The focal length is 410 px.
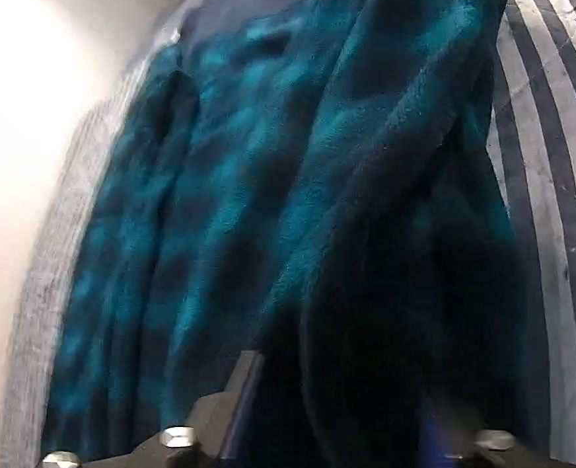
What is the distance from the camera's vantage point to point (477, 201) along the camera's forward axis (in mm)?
149

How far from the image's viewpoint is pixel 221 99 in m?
0.349

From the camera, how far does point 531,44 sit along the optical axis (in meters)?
0.185

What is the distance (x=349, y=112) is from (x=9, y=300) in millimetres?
711

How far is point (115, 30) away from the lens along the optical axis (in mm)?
844

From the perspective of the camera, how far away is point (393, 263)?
0.455ft

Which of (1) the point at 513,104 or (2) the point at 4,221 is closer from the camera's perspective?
(1) the point at 513,104

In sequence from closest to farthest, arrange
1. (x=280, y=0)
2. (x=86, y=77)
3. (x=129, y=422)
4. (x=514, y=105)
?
(x=514, y=105) < (x=129, y=422) < (x=280, y=0) < (x=86, y=77)

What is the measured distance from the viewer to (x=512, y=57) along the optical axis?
19.1 cm

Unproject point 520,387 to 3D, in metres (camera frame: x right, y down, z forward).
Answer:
(0.081, 0.054, 0.119)

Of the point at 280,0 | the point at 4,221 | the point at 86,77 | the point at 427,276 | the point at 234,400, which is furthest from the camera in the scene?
the point at 86,77

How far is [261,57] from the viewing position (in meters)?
0.347

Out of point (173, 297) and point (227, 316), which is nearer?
point (227, 316)

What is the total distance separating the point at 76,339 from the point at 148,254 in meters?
0.118

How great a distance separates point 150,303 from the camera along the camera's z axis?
0.951 ft

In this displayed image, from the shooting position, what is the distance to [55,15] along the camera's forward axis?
2.358 feet

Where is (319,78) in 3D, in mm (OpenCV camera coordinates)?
(17, -94, 234)

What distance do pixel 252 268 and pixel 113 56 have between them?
0.860 metres

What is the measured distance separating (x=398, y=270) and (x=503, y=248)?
0.043 m

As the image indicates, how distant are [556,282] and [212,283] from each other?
0.546ft

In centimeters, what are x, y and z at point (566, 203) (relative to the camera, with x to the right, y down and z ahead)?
(11.7, -1.4, 14.3)

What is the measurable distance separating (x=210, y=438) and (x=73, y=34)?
3.186 ft

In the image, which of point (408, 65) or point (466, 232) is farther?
point (408, 65)
